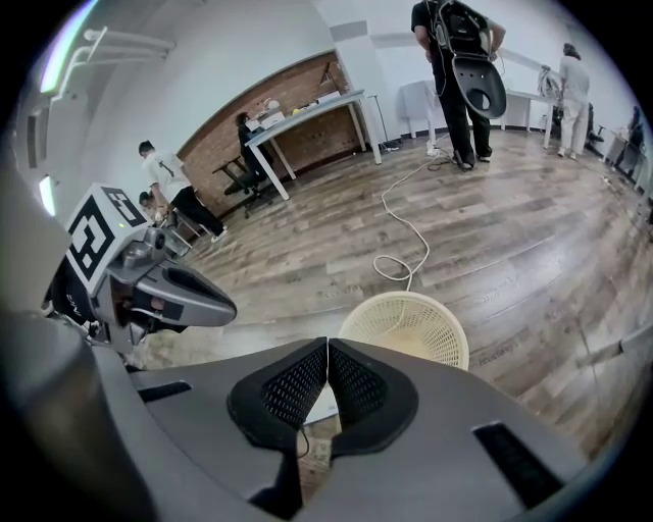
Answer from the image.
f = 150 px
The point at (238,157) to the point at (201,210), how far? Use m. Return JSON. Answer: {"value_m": 0.84}
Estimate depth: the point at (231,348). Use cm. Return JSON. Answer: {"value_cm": 71}
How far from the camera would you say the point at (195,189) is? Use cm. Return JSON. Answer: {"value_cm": 189}
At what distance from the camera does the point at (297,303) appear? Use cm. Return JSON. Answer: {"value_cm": 74}
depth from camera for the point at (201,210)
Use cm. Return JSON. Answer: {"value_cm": 150}
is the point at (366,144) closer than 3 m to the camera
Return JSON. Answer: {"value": true}
